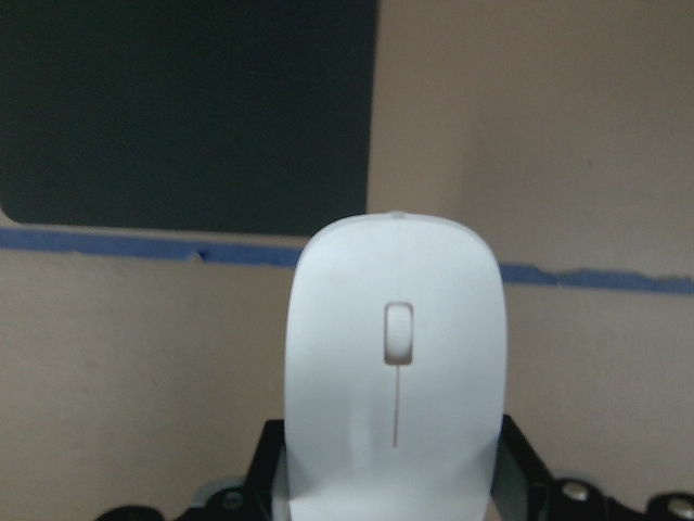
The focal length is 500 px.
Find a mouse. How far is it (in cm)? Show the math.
Position in the image: (396, 353)
Opposite edges: (285, 366), (505, 366)
Size in the image = 505 - 285 = 220 px
Physical size ≈ 6.2 cm
Depth = focal length · physical size / size in the image = 500 · 6.2 / 220 = 14.1 cm
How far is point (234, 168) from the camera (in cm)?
22.4
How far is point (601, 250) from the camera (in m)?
0.25
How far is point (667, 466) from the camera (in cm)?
28.2
